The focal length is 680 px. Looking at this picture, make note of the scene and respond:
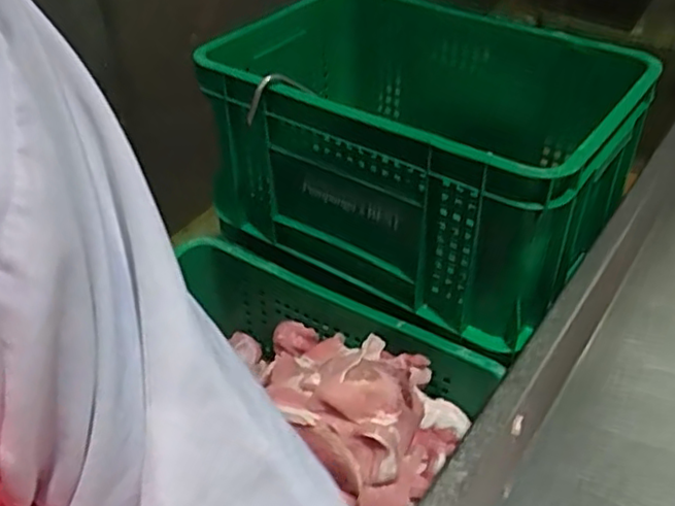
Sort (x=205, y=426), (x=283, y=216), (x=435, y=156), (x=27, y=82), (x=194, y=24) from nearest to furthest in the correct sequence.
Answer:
(x=27, y=82) → (x=205, y=426) → (x=435, y=156) → (x=283, y=216) → (x=194, y=24)

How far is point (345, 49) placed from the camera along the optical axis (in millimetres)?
1063

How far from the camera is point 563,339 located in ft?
2.370

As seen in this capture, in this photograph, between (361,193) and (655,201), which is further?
(655,201)

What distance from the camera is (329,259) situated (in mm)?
917

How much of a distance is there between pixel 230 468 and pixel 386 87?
35.96 inches

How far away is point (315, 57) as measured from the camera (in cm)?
107.2

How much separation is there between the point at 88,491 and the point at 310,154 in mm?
605

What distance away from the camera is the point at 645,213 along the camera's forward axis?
956 millimetres

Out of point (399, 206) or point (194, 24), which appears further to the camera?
point (194, 24)

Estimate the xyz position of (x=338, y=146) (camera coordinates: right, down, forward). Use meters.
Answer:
(0.001, -0.125, 0.802)

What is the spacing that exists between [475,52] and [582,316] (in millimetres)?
499

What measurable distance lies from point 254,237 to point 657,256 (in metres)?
0.551

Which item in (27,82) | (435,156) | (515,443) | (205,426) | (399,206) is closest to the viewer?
(27,82)

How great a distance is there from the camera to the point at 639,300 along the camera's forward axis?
0.810 m

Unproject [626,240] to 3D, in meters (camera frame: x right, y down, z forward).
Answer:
(0.371, -0.016, 0.877)

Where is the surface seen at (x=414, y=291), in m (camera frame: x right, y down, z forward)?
(0.098, 0.048, 0.863)

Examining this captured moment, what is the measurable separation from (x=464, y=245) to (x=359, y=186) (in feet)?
0.477

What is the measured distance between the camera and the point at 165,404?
28.0 cm

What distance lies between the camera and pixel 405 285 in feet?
2.840

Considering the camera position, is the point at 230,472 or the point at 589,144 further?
the point at 589,144

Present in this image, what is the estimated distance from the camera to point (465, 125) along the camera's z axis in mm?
1087

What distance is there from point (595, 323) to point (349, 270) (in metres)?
0.313
